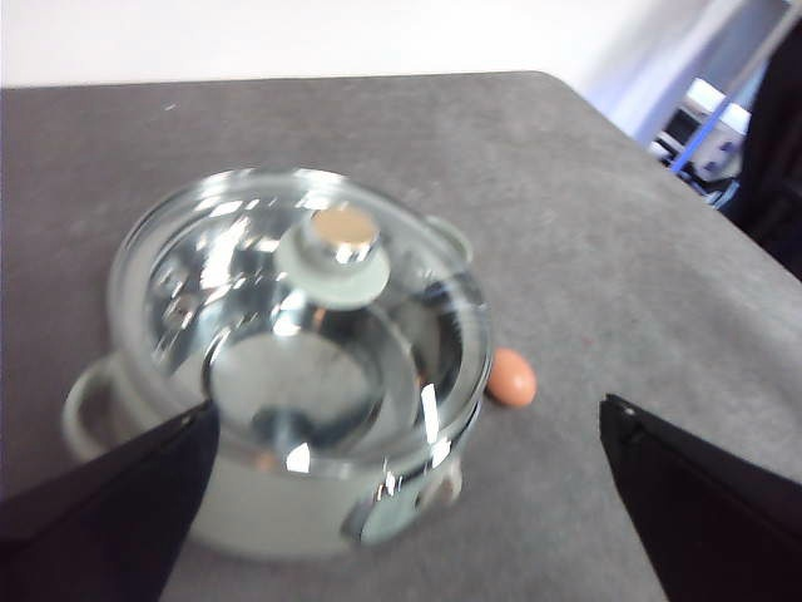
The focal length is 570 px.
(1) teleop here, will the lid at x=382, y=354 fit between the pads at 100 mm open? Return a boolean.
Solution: False
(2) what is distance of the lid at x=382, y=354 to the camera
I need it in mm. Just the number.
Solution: 478
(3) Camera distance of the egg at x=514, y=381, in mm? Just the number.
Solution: 508
